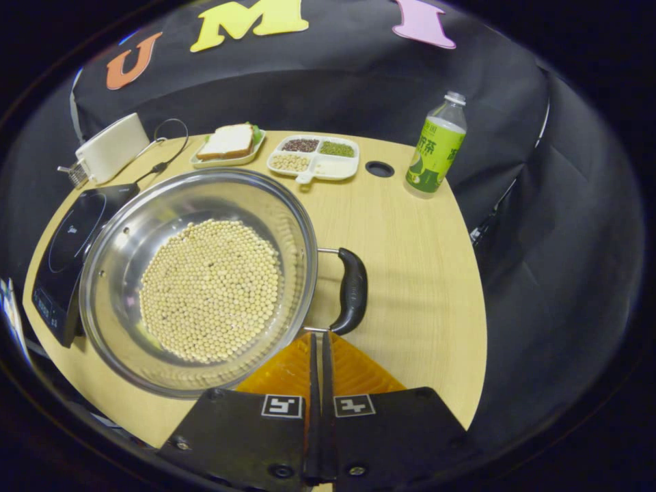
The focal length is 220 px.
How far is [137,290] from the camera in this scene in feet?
0.65

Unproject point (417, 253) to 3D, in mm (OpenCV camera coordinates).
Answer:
(116, 10, 268)

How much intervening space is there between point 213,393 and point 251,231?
0.23 m

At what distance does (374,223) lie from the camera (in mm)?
297

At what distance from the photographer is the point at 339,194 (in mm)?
331

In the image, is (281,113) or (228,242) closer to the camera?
(228,242)

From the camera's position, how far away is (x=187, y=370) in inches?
5.76

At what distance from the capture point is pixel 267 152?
409 millimetres

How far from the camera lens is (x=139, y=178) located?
12.78 inches

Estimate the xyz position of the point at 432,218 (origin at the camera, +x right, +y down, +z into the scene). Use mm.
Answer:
(160, -49, 309)

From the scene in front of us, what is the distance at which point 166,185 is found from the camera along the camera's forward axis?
225 millimetres

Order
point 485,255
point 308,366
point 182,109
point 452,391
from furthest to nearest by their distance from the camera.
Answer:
1. point 485,255
2. point 182,109
3. point 452,391
4. point 308,366

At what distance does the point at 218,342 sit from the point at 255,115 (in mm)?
673

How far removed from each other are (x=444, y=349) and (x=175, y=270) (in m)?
0.33

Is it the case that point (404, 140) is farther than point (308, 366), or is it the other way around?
point (404, 140)

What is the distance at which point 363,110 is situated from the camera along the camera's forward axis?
19.87 inches

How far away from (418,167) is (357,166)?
107 millimetres

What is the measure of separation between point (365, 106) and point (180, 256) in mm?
604

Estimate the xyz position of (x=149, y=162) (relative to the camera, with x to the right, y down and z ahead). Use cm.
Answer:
(-47.0, -26.2, 40.2)

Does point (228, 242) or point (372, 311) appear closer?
point (372, 311)

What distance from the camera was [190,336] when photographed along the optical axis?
18.1 centimetres

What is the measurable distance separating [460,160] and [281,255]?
65.5 cm

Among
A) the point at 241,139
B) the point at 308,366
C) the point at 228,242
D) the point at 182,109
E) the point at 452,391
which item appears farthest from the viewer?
the point at 182,109
